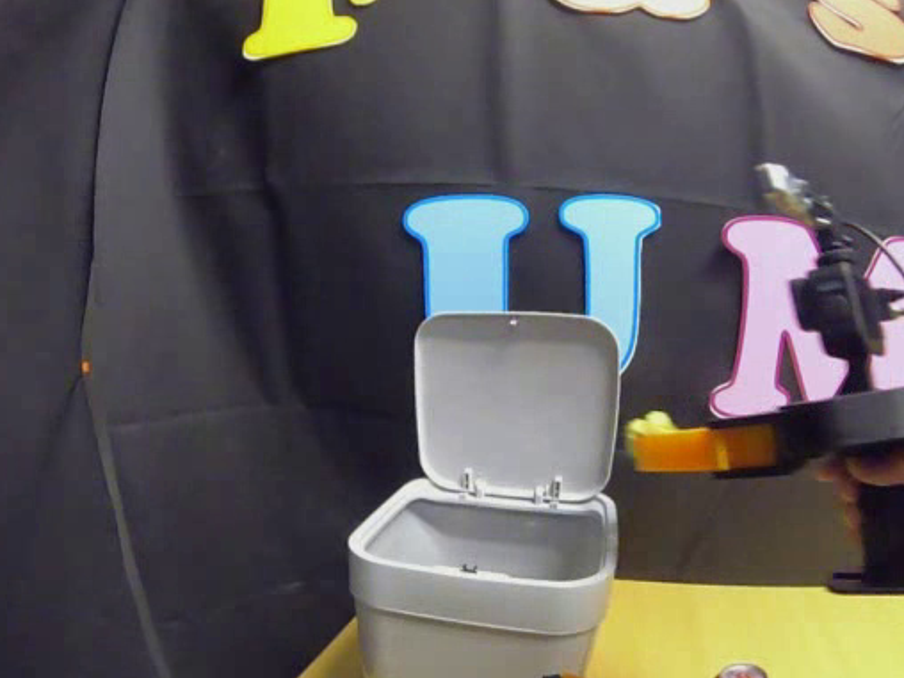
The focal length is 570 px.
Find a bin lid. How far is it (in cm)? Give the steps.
Pixel: (513, 367)
Edges: (417, 406), (616, 406)
Size in the image = 616 - 417 = 199 px
Actual size: about 19.0 cm
Distance from the camera = focal length * actual size / size in the image = 570 * 19.0 / 199 = 54.4 cm
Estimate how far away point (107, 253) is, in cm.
68.1
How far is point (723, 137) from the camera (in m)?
0.559
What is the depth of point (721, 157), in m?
0.569
